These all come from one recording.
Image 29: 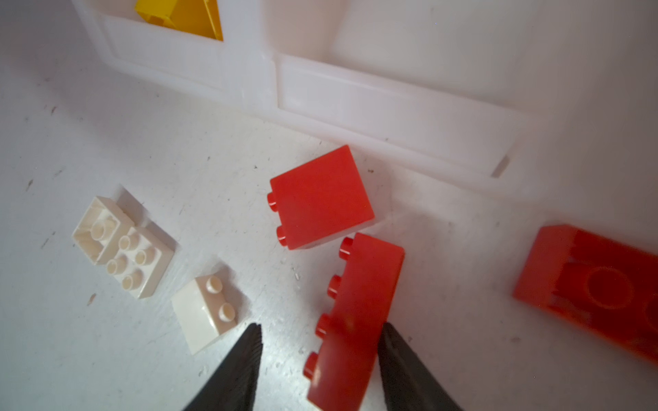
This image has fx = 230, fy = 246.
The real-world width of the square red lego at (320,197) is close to 4 centimetres.
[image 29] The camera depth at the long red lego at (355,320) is 9 centimetres.
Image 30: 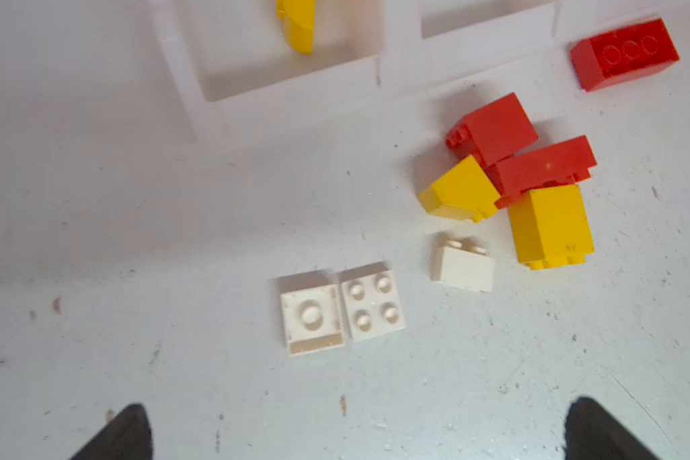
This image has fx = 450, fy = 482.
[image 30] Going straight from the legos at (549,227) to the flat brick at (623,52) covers 14 centimetres.
